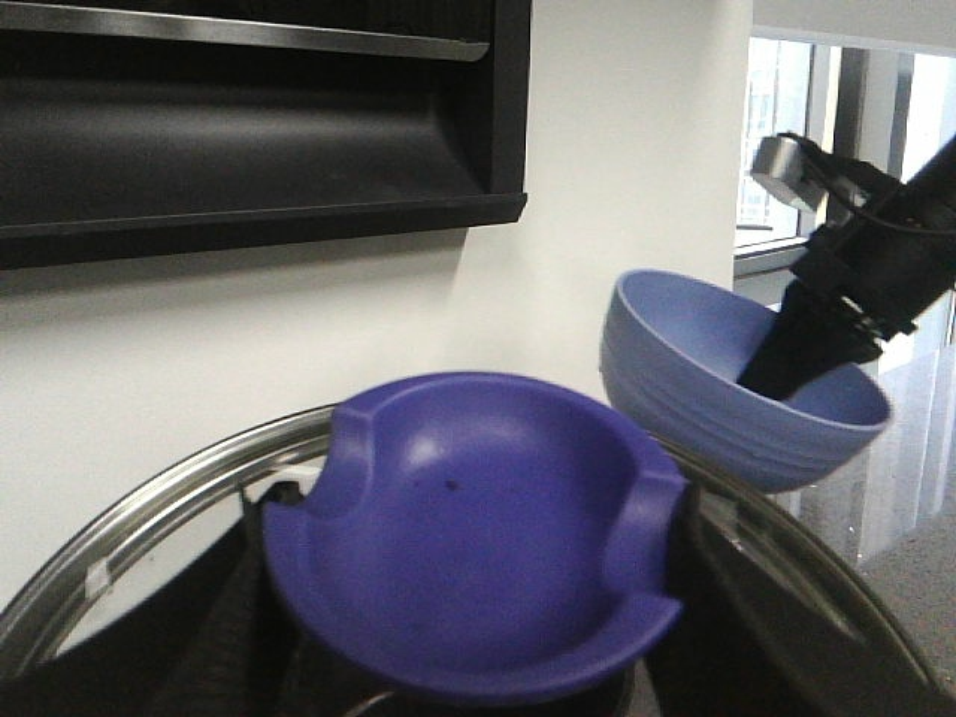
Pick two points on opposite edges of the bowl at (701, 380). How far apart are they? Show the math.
Physical size ≈ 12.9 cm
Opposite edges: (607, 314), (860, 451)
Apparent size = sqrt((860 - 607)^2 + (451 - 314)^2) = 288 px
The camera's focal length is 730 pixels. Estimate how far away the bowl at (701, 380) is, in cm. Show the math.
Depth = focal length * physical size / apparent size = 730 * 12.9 / 288 = 32.7 cm
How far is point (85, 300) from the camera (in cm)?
45.8
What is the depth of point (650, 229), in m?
0.748
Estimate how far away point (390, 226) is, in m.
0.504
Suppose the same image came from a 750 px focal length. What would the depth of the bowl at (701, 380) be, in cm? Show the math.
Depth = focal length * physical size / apparent size = 750 * 12.9 / 288 = 33.6 cm
